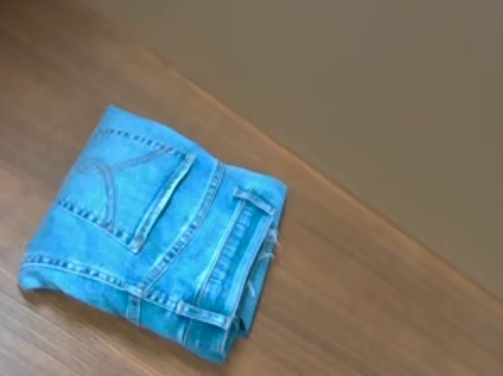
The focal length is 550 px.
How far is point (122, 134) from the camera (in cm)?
60.2
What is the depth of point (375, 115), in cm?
67.3
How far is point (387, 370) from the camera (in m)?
0.647
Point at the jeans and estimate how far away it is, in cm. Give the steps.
Position in the image: (156, 240)
Opposite edges: (59, 193), (265, 273)
Apparent size = √((265 - 59)² + (273 - 193)²) = 221 px
Physical size ≈ 23.0 cm
Depth = focal length · physical size / apparent size = 550 · 23.0 / 221 = 57.2 cm
